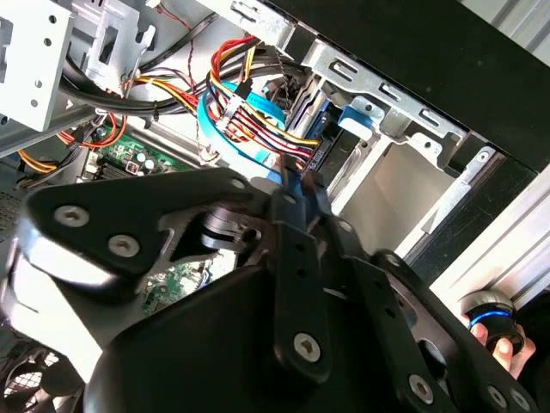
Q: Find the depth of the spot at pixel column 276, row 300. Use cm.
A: Maybe 7.1 cm.
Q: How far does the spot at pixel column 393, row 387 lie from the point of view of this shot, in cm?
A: It's roughly 6.4 cm from the lens.
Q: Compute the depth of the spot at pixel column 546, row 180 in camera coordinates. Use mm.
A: That's 347 mm.
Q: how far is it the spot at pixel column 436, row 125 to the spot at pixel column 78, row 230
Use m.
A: That's roughly 0.151 m.
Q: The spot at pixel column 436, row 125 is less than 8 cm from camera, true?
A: no
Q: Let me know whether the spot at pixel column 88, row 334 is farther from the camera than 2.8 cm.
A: yes
